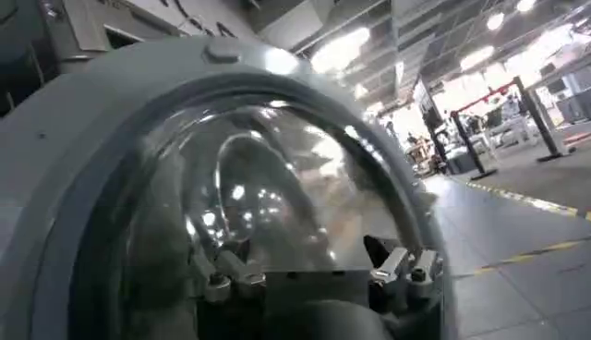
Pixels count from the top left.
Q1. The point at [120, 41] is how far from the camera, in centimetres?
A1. About 46.7 centimetres from the camera.

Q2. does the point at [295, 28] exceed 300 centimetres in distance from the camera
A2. yep

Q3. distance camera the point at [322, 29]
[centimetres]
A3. 636.1 centimetres from the camera.

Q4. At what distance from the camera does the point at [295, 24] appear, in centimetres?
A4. It's about 552.8 centimetres away.

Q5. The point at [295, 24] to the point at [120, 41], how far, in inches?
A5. About 222.7 inches apart.

